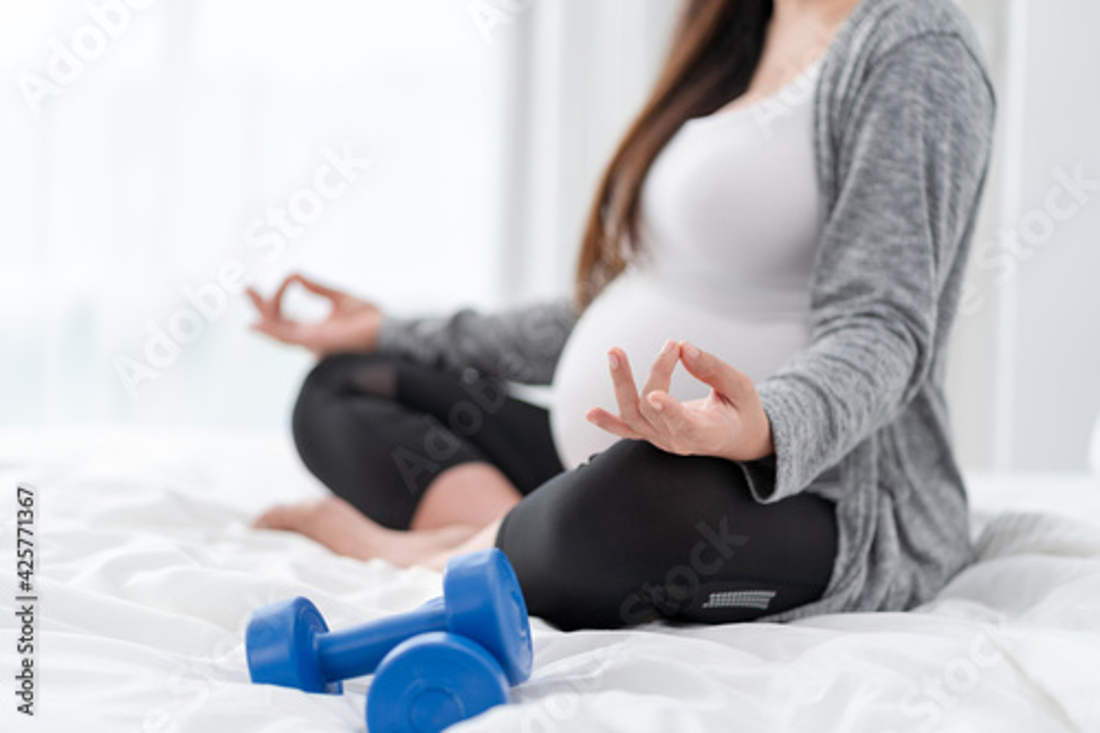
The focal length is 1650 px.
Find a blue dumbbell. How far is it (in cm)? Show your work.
Location: (368, 643)
Opposite edges: (249, 657), (526, 608)
Span in pixels = √((526 − 249)² + (657 − 608)²) = 281 px
Physical span ≈ 20.2 cm
Depth = focal length × physical span / span in pixels = 1650 × 20.2 / 281 = 118.6 cm
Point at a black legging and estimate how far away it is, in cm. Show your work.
Location: (575, 513)
Opposite edges: (298, 403), (821, 593)
Span in pixels = √((821 − 298)² + (593 − 403)²) = 556 px
Physical span ≈ 46.8 cm
Depth = focal length × physical span / span in pixels = 1650 × 46.8 / 556 = 138.9 cm
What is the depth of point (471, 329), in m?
2.023
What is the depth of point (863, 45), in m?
1.511
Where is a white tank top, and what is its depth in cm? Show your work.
Location: (705, 260)
Opposite edges: (568, 463), (819, 62)
Span in pixels = √((819 − 568)² + (463 − 62)²) = 473 px
Physical span ≈ 45.5 cm
Depth = focal length × physical span / span in pixels = 1650 × 45.5 / 473 = 158.7 cm
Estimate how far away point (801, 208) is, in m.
1.539
